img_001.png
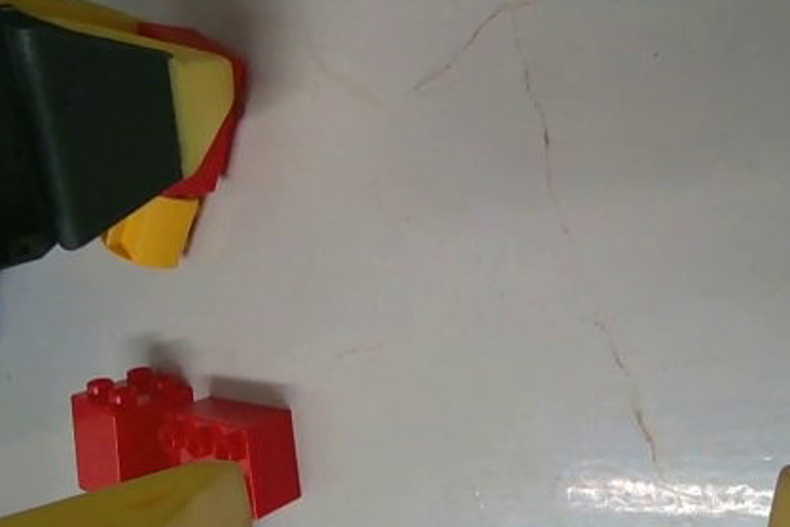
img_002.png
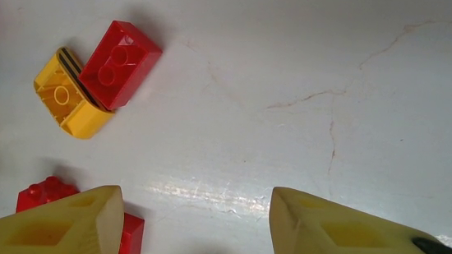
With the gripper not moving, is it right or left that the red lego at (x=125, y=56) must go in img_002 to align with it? Right.
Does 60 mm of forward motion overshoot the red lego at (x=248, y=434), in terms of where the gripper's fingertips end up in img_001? No.
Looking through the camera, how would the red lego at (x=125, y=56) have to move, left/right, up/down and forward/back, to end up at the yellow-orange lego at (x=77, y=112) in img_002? Left 36 mm, down 36 mm, forward 18 mm.
